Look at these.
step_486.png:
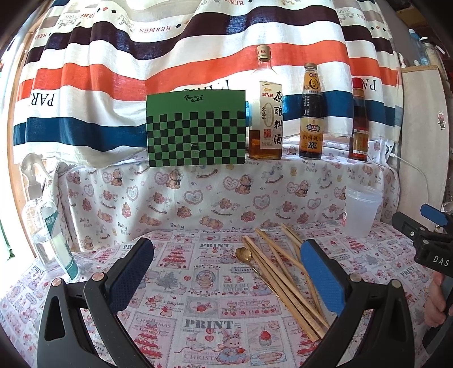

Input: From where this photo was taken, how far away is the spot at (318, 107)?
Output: The depth of the spot at (318, 107) is 0.333 m.
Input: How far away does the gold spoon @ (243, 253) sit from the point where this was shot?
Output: Relative to the camera, the gold spoon @ (243, 253) sits at a depth of 0.276 m.
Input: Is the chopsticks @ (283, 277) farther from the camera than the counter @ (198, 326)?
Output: yes
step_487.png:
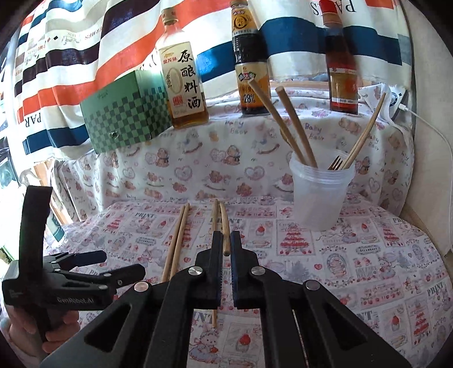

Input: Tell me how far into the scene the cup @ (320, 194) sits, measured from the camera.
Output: The cup @ (320, 194) appears at a camera distance of 0.201 m.
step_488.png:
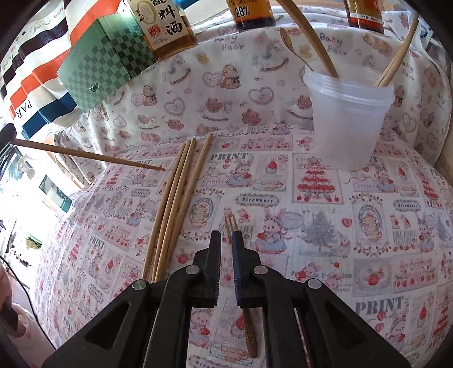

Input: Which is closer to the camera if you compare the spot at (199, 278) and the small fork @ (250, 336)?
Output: Of the spot at (199, 278) and the small fork @ (250, 336), the one in front from the camera's view is the spot at (199, 278).
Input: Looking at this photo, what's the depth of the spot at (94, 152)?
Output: The distance from the camera to the spot at (94, 152) is 0.391 m.
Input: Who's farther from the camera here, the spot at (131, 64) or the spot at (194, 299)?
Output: Checking the spot at (131, 64) against the spot at (194, 299), the farther from the camera turns out to be the spot at (131, 64).
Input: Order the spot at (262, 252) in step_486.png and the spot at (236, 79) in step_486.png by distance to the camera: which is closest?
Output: Checking the spot at (262, 252) in step_486.png against the spot at (236, 79) in step_486.png, the one with less depth is the spot at (262, 252) in step_486.png.
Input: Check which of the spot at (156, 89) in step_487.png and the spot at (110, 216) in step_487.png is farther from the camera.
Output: Between the spot at (156, 89) in step_487.png and the spot at (110, 216) in step_487.png, the one lying at greater depth is the spot at (110, 216) in step_487.png.
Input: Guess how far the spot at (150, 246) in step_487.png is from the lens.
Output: In camera coordinates, the spot at (150, 246) in step_487.png has a depth of 0.258 m.
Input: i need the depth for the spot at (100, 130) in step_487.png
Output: The camera's distance to the spot at (100, 130) in step_487.png comes out to 0.288 m.
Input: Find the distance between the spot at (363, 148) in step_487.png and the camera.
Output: As far as I can tell, the spot at (363, 148) in step_487.png is 0.252 m from the camera.
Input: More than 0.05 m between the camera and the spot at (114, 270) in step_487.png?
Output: yes
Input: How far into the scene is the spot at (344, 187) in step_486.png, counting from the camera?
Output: The distance from the camera to the spot at (344, 187) in step_486.png is 0.362 m.
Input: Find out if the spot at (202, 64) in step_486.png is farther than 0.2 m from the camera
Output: yes
